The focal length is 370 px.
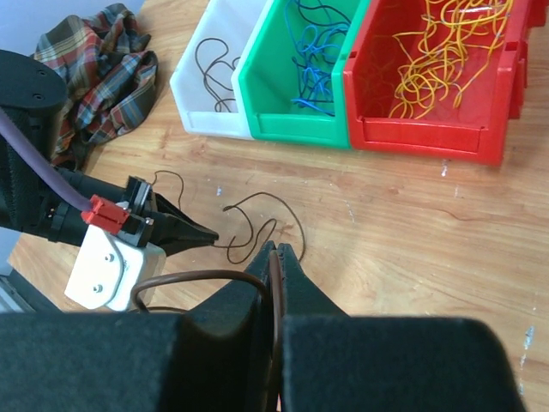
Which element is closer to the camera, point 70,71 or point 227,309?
point 227,309

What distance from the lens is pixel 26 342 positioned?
34mm

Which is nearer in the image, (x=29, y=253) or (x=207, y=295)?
(x=207, y=295)

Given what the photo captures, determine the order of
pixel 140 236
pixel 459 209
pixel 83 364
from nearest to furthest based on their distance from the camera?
pixel 83 364, pixel 140 236, pixel 459 209

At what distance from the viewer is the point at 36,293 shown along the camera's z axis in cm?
60.8

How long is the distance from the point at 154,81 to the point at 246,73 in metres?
0.297

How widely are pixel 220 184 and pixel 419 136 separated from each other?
0.811 ft

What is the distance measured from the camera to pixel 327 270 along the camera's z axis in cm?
32.4

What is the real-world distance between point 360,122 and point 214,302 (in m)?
0.247

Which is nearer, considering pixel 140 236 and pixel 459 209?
pixel 140 236

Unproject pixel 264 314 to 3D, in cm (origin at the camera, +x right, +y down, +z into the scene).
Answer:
(-0.2, 2.4, 8.3)

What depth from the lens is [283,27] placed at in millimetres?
383

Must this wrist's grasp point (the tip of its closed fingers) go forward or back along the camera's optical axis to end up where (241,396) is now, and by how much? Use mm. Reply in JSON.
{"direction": "back", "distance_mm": 88}

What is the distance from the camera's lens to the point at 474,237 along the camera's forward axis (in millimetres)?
264

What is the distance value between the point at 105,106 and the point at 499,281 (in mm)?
605

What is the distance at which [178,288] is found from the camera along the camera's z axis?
0.422 metres

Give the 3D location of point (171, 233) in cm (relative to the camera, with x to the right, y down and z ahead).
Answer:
(-8.7, 2.4, 32.0)

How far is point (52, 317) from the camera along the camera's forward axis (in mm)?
35

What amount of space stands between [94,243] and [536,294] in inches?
11.07

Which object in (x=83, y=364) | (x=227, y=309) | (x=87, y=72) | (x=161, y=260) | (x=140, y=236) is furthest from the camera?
(x=87, y=72)

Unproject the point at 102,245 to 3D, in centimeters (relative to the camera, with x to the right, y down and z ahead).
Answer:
(-10.3, 2.4, 22.6)

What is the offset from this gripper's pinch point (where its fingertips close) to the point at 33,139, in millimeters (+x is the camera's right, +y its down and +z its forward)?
(-150, -60, 84)

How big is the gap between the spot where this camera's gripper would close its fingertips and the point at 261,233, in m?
0.235

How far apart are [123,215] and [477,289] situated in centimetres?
24.0

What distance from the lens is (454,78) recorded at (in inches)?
12.02

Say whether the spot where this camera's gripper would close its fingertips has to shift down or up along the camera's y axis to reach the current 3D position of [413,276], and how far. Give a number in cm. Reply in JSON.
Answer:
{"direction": "down", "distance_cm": 3.6}

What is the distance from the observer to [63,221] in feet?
0.927
